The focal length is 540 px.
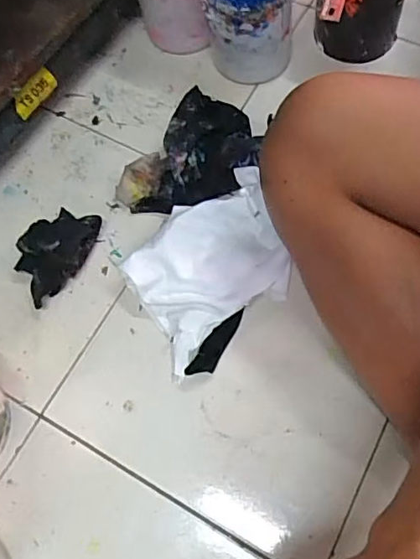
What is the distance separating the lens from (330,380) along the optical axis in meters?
0.54

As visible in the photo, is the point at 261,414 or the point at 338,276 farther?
the point at 261,414

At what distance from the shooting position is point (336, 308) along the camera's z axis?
1.412ft

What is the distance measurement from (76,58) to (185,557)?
0.56 m

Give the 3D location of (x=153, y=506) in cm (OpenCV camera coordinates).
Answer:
(-4.9, 20.5, 52.1)

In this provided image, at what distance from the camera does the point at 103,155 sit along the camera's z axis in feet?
2.14

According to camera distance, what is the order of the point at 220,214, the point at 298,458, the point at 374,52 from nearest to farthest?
the point at 298,458, the point at 220,214, the point at 374,52

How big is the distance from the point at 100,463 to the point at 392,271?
1.088 ft

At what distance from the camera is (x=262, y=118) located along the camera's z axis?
65.4cm

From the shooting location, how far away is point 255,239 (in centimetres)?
57.7

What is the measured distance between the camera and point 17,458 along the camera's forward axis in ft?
1.82

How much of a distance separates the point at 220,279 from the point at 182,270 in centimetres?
4.0

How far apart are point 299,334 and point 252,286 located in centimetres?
6.9

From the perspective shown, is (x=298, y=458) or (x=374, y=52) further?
(x=374, y=52)

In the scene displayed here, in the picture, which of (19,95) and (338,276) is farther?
(19,95)

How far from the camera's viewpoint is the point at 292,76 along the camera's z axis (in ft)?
2.19

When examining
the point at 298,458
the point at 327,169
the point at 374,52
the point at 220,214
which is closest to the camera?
the point at 327,169

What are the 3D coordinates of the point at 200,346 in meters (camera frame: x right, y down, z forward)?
(-0.008, 0.065, 0.546)

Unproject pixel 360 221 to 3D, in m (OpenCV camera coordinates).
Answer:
(0.112, -0.043, 0.393)

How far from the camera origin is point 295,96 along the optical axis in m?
0.41

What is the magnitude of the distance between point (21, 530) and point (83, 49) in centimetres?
53.1

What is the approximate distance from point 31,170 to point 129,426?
32.7cm

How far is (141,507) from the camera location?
0.52 metres
